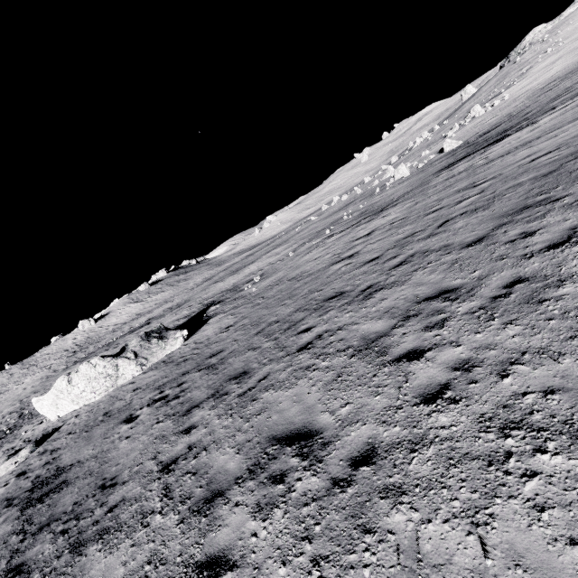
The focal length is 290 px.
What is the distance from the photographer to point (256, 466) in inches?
190

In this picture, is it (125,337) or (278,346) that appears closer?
(278,346)

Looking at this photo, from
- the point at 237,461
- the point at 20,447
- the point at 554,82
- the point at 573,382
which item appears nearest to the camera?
the point at 573,382

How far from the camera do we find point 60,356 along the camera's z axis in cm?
6038

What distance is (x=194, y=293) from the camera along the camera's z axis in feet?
159

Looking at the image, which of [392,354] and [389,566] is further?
[392,354]

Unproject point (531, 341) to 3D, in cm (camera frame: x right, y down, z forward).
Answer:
(329, 72, 392)

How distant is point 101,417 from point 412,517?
48.3 feet

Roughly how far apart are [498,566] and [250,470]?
11.5 ft

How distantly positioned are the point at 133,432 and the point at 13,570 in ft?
12.2

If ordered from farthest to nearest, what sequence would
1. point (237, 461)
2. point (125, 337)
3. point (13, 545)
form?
point (125, 337), point (13, 545), point (237, 461)

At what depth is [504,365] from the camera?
12.6 ft

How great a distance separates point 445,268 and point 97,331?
7757 centimetres

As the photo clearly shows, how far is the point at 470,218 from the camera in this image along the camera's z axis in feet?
30.5

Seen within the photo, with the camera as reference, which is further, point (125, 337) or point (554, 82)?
point (125, 337)

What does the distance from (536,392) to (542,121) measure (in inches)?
859

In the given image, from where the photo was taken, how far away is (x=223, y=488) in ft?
15.8

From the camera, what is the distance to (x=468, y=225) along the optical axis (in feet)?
29.1

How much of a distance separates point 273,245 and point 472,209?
4248 centimetres

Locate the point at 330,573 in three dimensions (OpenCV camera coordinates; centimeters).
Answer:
(42, 285, 290)

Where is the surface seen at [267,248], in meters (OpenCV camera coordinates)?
(-3.69, -6.99, 50.25)

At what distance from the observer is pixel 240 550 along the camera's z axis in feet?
12.0

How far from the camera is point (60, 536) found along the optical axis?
6355 millimetres
